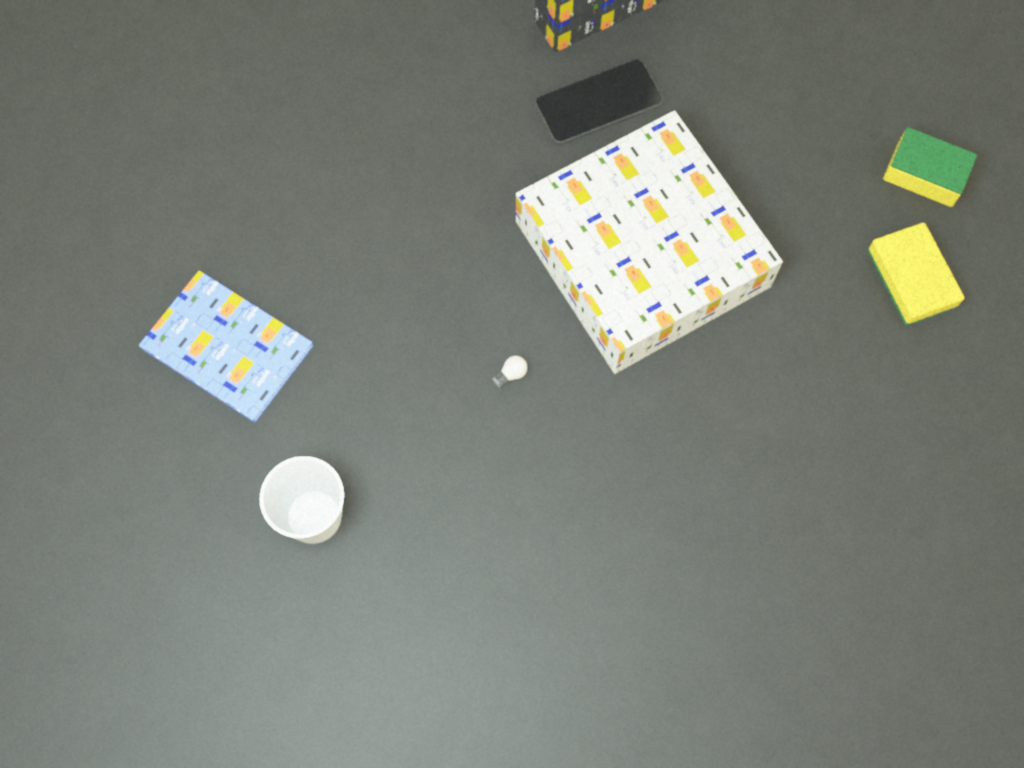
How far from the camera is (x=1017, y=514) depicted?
1.509 meters

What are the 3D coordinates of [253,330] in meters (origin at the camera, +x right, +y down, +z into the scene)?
(-0.313, -0.065, 1.571)

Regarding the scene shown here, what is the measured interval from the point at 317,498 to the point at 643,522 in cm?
38.0

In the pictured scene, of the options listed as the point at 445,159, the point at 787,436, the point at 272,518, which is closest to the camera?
the point at 272,518

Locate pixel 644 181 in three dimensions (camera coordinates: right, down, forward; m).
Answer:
(0.160, -0.244, 1.565)

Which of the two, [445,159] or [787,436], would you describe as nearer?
[787,436]

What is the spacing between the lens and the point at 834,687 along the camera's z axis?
56.81 inches

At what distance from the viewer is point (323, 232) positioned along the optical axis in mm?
1627

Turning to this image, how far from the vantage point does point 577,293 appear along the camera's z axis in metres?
1.534

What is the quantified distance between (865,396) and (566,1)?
0.611m

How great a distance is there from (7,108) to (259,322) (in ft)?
1.517

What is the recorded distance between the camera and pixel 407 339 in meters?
1.579

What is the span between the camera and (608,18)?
1.707 m

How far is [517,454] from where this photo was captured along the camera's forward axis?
1.531m

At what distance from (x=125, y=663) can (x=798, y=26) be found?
1168 millimetres

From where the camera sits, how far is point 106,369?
61.63 inches

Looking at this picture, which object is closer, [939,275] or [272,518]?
[272,518]
